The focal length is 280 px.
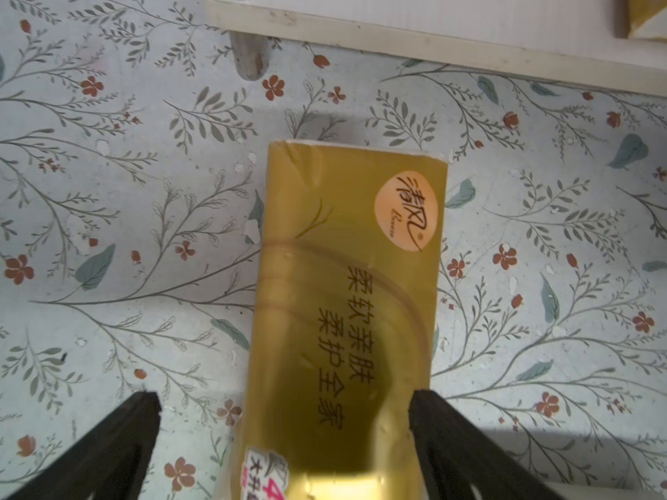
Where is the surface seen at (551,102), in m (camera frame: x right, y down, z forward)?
(0.153, -0.099, 0.226)

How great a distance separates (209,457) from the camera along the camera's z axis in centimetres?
16.7

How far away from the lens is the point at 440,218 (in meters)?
0.125

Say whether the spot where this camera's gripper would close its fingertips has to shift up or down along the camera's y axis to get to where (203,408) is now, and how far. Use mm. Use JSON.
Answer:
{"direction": "down", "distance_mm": 45}

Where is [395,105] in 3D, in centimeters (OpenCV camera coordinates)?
(4.2, -9.6, 20.6)

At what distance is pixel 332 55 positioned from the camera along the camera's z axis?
7.93 inches

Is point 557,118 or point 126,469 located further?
point 557,118

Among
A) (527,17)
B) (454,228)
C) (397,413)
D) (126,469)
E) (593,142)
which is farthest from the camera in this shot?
(593,142)

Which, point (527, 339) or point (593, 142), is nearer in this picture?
point (527, 339)

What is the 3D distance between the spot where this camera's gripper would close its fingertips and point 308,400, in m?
0.010

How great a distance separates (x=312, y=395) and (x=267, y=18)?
0.163 m

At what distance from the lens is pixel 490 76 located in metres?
0.220

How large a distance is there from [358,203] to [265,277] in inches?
1.80

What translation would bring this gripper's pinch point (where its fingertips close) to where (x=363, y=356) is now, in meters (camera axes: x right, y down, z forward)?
(0.025, -0.012, 0.014)

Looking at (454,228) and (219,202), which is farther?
(454,228)

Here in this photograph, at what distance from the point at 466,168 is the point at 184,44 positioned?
214 mm

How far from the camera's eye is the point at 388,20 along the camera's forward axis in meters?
0.138

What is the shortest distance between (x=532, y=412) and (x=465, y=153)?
0.549 feet

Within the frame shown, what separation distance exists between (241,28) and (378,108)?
0.103m

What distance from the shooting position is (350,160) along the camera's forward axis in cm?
11.5

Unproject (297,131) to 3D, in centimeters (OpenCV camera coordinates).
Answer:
(-2.6, -7.7, 19.3)

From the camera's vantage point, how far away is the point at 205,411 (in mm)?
168

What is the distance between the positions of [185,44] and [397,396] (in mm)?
238

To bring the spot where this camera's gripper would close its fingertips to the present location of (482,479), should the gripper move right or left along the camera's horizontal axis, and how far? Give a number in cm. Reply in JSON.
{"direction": "right", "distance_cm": 4.8}

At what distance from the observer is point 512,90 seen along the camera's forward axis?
22.2cm

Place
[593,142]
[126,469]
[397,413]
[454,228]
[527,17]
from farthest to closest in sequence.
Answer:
1. [593,142]
2. [454,228]
3. [527,17]
4. [397,413]
5. [126,469]

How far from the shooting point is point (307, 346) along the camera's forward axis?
0.343ft
